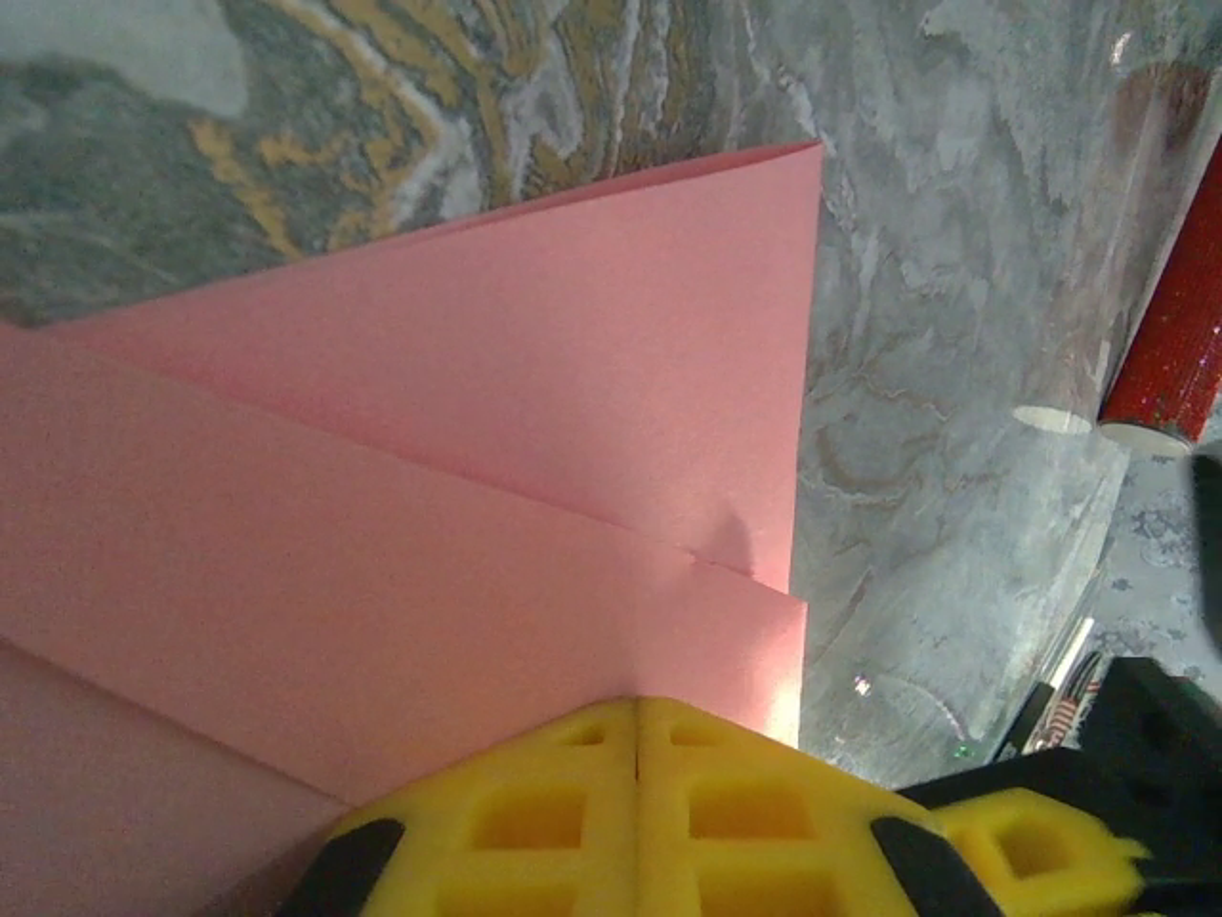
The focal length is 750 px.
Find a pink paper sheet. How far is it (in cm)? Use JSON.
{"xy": [340, 610], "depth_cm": 5.7}
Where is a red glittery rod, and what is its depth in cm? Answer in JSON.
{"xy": [1156, 409], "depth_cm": 32.7}
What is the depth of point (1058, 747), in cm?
13.5
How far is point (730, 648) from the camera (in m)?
0.105
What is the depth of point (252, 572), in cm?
5.1
